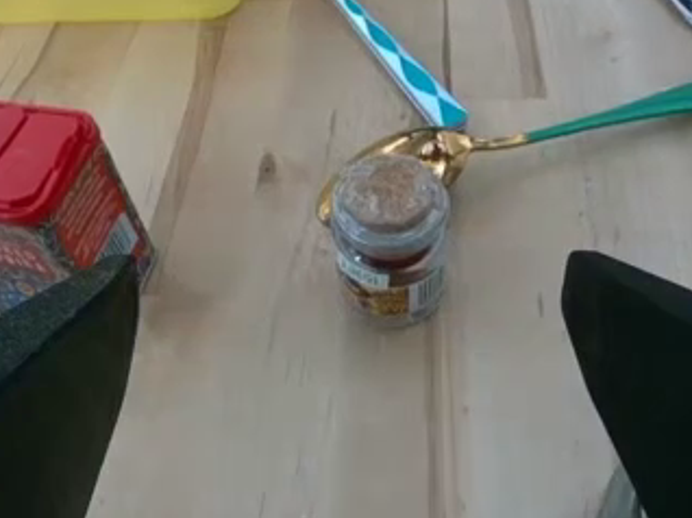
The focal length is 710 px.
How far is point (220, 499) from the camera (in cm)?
22.7
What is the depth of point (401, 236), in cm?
22.5
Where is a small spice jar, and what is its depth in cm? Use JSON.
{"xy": [392, 207], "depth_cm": 22.8}
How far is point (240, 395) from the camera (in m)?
0.25
